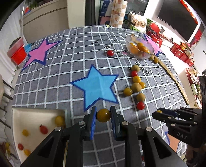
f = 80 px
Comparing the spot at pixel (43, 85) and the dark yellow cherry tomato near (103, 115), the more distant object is the spot at pixel (43, 85).
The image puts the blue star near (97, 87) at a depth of 20.3 centimeters.
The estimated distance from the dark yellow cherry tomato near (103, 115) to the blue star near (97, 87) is 10.7 centimeters.
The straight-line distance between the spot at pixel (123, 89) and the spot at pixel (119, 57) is 12.3 centimeters.
